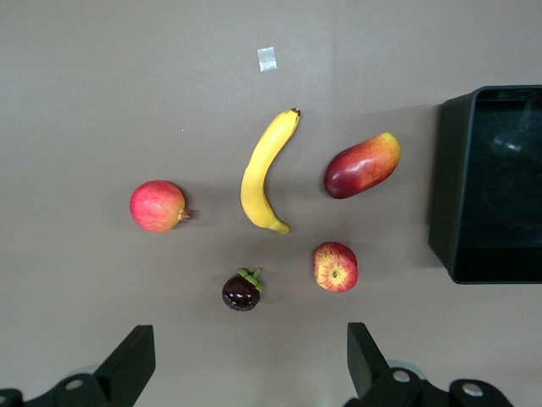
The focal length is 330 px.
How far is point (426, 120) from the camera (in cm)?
48.1
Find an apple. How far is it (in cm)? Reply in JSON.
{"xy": [336, 267], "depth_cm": 48.4}
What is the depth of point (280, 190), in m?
0.517
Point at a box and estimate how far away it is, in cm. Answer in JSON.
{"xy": [449, 178], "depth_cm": 44.1}
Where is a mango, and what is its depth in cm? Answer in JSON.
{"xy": [362, 165], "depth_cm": 44.7}
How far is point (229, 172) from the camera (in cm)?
51.3
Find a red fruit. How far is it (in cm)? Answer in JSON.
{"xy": [157, 206], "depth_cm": 46.1}
